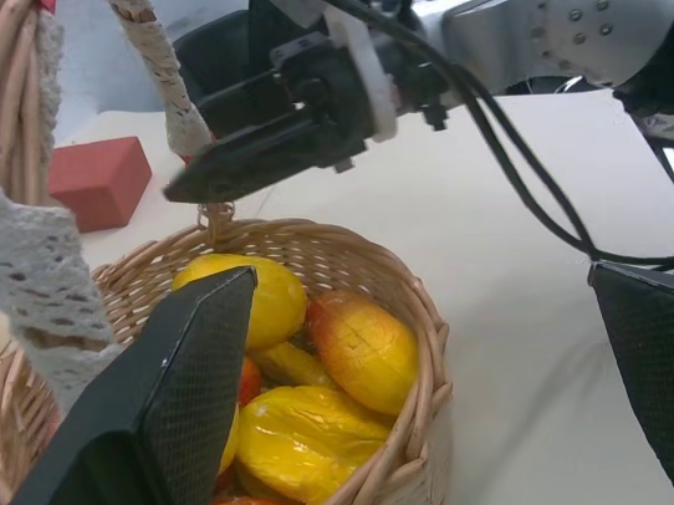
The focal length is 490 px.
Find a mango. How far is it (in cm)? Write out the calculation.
Pixel: (362, 348)
Edges: (335, 382), (388, 312)
Size in the image = sqrt((388 - 335)**2 + (382 - 312)**2) = 88 px
True size ~ 4.2 cm
Depth = focal length * true size / size in the image = 490 * 4.2 / 88 = 23.4 cm
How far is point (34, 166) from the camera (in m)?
0.082
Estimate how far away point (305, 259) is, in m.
0.274
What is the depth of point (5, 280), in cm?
7.4
